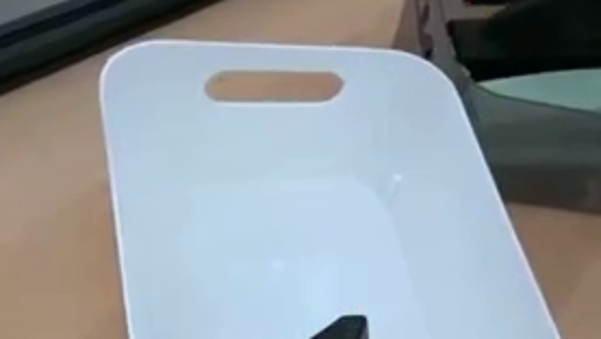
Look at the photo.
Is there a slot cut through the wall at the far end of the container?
Yes, there is.
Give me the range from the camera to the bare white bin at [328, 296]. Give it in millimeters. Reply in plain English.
Along the camera's viewing axis, the bare white bin at [328, 296] is 319 millimeters out.
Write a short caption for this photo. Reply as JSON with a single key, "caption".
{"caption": "An empty white tray on a tan surface, seen from a robot's gripper"}
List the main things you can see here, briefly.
White tray, tan surface, dark gripper tip, grey object at right, dark-edged object at top left
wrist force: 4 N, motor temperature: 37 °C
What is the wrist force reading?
The wrist force reading is 4 N.
